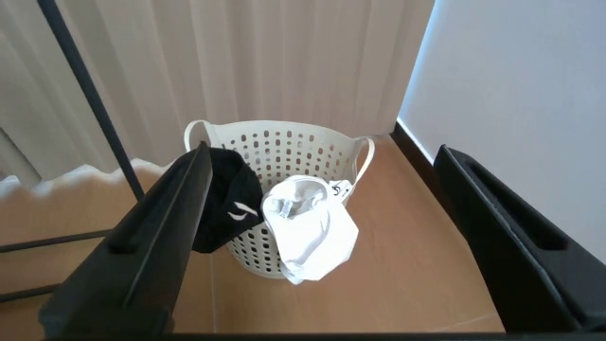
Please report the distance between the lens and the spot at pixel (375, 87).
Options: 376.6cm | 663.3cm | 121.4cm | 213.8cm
121.4cm
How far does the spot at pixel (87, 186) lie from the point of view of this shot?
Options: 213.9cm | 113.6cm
113.6cm
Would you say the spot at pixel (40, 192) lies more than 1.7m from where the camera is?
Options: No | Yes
No
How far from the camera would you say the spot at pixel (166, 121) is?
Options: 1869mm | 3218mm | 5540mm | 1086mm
1086mm
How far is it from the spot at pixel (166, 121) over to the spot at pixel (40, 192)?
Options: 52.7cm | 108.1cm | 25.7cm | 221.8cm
52.7cm
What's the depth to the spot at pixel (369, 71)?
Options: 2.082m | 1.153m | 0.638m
1.153m
